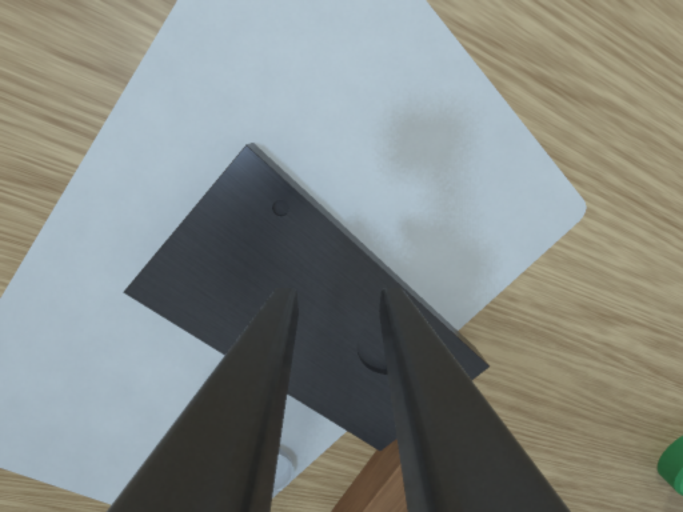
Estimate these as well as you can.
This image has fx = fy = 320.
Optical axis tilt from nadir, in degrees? around 23 degrees
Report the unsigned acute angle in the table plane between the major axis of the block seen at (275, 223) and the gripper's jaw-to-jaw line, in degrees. around 44 degrees
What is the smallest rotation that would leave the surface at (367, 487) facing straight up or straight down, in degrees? around 90 degrees
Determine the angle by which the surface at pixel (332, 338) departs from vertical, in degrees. around 90 degrees
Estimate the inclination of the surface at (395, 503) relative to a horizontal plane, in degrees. around 0 degrees
